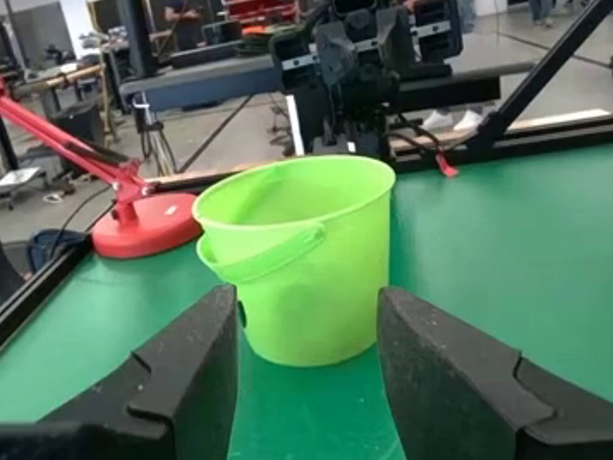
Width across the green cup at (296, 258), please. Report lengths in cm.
13.0 cm

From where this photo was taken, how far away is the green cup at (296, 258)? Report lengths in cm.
34.7 cm

